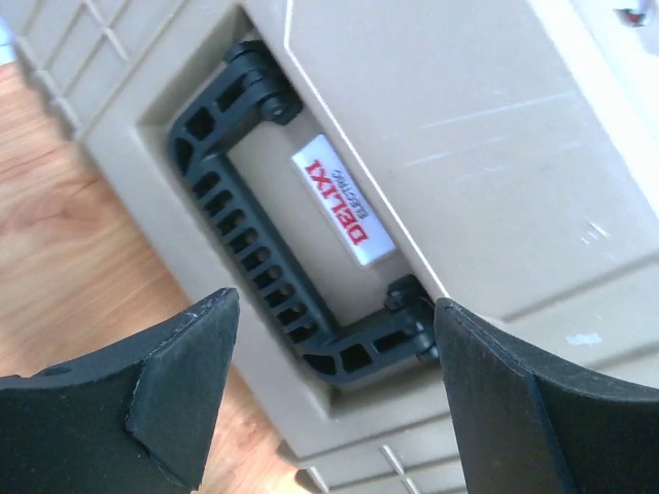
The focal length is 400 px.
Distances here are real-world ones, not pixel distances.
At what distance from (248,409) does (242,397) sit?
1.3cm

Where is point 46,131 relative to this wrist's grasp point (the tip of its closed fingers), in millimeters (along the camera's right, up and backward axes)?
(-283, 136, -240)

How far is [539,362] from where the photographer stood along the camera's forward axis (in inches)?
3.33

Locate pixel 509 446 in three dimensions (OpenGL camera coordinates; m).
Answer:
(0.036, -0.040, -0.082)

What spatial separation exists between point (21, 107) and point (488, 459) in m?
0.486

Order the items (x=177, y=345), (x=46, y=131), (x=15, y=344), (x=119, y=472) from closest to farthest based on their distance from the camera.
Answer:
(x=119, y=472), (x=177, y=345), (x=15, y=344), (x=46, y=131)

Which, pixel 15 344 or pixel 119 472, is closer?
pixel 119 472

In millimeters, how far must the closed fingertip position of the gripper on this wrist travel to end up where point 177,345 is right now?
66

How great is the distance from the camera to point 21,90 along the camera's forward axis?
38.9 cm

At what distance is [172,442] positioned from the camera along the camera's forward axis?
0.306ft

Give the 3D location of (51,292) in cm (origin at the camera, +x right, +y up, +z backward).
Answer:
(-25.4, -3.8, -35.5)

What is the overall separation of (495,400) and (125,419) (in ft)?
0.250

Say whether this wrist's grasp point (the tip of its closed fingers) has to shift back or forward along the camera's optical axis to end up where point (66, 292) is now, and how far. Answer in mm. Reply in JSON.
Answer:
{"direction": "forward", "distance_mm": 211}

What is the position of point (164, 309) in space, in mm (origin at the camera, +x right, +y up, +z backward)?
(-171, -58, -398)

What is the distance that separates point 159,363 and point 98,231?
14.24 inches

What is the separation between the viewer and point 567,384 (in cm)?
7.0

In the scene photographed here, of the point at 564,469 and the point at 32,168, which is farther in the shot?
the point at 32,168

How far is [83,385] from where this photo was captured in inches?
2.42

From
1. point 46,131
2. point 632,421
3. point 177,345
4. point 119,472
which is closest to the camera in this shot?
point 632,421

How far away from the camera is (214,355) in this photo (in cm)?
12.2

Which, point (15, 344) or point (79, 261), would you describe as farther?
point (79, 261)

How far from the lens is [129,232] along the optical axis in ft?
1.318

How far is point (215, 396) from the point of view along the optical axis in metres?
0.125

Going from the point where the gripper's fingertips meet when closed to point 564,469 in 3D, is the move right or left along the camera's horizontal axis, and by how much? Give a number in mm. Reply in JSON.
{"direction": "right", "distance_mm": 38}

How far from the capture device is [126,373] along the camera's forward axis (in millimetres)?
74

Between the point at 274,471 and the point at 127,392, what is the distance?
1.275 ft
